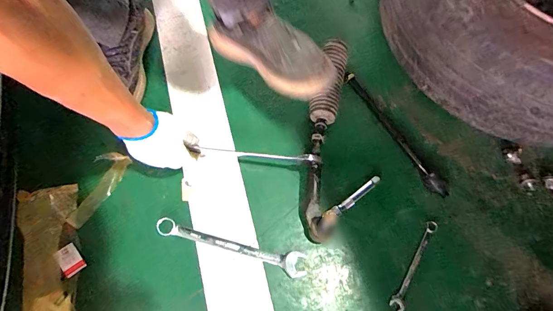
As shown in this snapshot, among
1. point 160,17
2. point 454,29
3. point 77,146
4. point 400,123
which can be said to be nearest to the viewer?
point 454,29

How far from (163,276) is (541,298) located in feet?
2.034

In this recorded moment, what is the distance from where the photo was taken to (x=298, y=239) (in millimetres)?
560

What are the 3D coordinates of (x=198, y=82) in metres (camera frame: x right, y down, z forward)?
(-0.158, -0.149, 0.670)

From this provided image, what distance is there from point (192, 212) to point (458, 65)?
0.513 meters

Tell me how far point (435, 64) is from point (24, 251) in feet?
2.402

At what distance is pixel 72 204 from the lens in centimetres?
54.9

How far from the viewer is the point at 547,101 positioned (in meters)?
0.513

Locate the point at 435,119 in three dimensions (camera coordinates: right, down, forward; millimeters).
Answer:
(322, -72, 668)

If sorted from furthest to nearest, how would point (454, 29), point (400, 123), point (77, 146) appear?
point (400, 123) > point (77, 146) > point (454, 29)

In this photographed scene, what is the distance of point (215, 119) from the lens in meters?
0.641

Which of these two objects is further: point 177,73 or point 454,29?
point 177,73

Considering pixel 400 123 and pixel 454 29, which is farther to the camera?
pixel 400 123

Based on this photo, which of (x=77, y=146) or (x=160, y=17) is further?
(x=160, y=17)

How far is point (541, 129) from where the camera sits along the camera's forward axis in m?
0.563

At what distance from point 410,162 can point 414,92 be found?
6.69 inches

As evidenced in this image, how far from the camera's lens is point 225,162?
0.610 m

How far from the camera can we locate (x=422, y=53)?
60.1 cm

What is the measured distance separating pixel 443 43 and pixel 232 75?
1.295ft

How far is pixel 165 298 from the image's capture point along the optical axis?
52.0cm

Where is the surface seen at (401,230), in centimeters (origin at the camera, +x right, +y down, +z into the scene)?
(21.8, 13.1, 57.4)

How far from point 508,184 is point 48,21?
735 millimetres

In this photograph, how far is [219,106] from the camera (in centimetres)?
65.5
